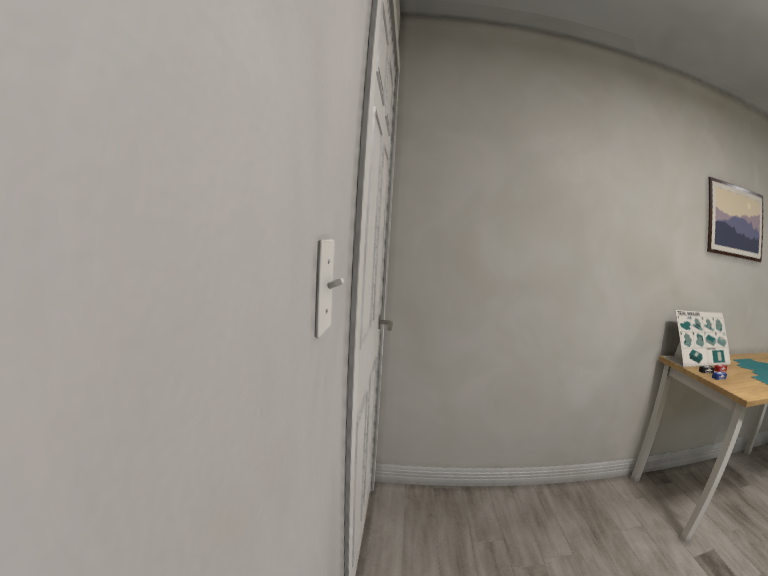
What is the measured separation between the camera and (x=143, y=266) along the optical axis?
0.397 ft

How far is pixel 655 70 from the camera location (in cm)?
142.3

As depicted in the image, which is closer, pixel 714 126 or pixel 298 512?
pixel 298 512

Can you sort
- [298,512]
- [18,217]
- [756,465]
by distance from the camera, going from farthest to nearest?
1. [756,465]
2. [298,512]
3. [18,217]

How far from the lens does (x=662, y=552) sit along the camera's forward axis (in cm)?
102.9

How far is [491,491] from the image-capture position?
1.706 m

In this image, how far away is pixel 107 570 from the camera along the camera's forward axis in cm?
8.0

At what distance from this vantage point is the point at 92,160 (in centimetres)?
8.6

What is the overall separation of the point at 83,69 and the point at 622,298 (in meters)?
2.014

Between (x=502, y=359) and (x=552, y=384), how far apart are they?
0.315 meters

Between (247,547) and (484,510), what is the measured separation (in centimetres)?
172.7

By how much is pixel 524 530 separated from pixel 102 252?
6.153 feet

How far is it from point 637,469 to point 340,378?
6.792 feet

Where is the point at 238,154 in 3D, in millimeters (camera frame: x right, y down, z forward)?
(-84, -77, 192)

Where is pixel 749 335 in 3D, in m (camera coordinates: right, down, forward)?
(2.404, 0.312, 1.553)

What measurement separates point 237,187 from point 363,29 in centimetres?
53.9

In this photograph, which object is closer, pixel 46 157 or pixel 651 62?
pixel 46 157

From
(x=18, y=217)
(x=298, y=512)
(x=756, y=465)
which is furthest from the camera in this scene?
(x=756, y=465)

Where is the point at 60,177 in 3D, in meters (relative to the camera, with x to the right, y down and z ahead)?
(-0.094, -0.032, 0.074)

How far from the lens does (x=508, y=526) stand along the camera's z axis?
141.7 centimetres

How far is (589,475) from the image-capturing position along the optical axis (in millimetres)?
1715

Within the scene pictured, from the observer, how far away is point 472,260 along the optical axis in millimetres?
1635
